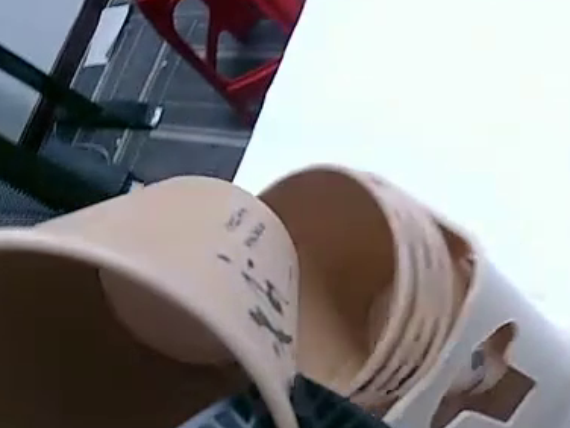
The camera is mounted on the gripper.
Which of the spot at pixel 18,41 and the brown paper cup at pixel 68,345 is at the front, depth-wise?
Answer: It looks like the brown paper cup at pixel 68,345 is nearer.
